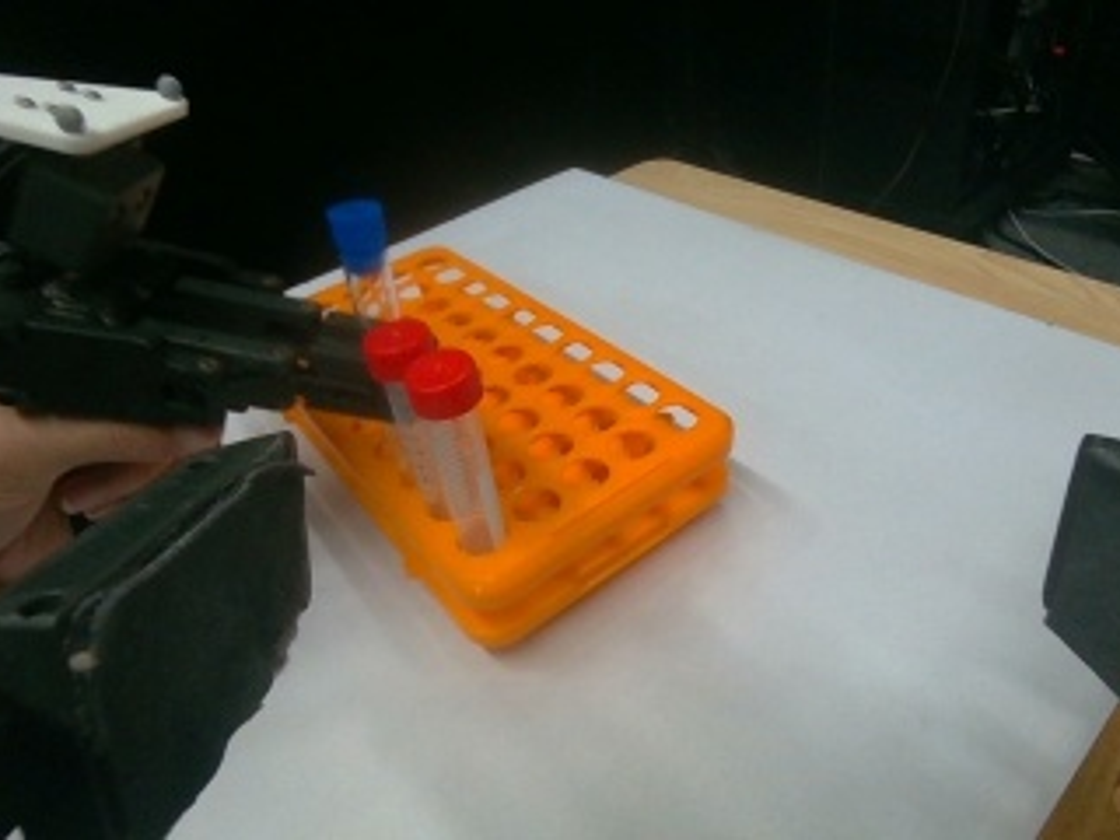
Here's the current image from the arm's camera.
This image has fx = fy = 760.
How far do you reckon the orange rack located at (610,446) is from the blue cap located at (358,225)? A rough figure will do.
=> 12 centimetres.
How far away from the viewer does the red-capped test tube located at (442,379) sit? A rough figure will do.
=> 21 centimetres.
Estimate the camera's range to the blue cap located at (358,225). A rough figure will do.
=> 24 centimetres.
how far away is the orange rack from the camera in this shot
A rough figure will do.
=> 29 centimetres.
